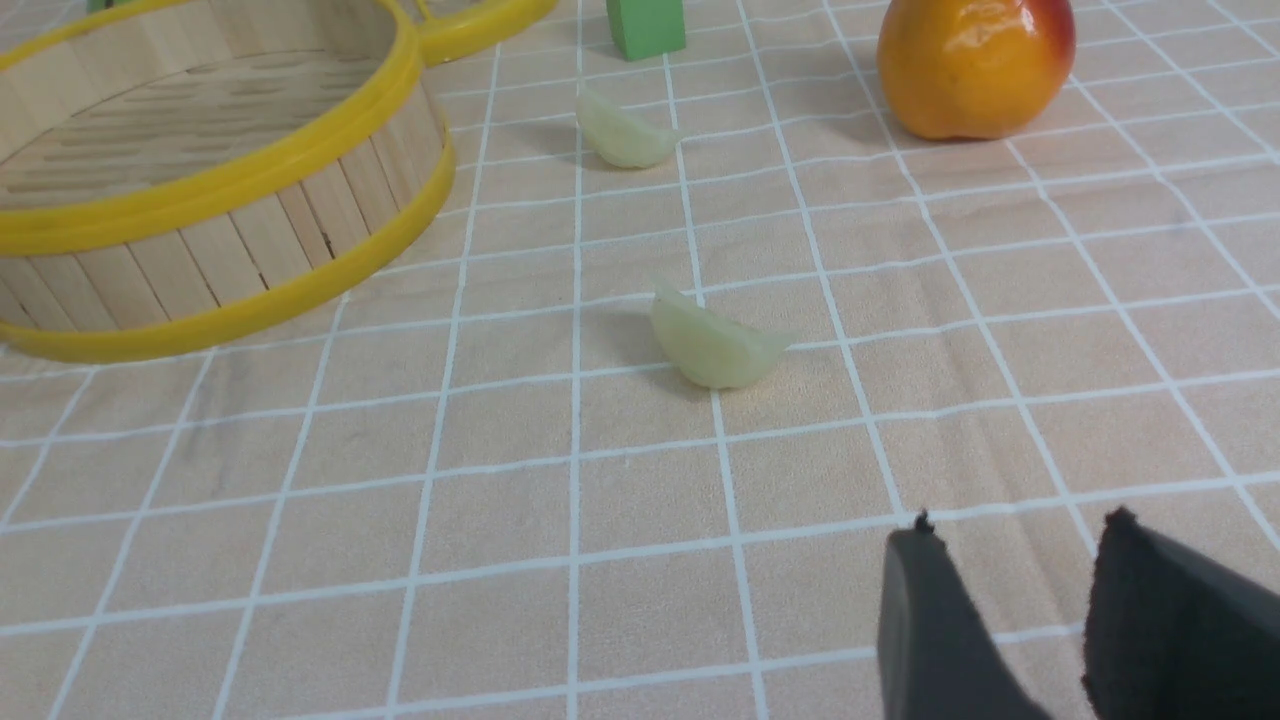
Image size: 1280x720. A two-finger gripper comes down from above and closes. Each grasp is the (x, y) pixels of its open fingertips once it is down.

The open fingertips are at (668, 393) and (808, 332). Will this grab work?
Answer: No

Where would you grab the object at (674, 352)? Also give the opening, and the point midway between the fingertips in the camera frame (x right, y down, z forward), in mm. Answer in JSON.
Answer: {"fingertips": [[601, 323], [825, 377]], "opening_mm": 87, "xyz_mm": [17, -10, 319]}

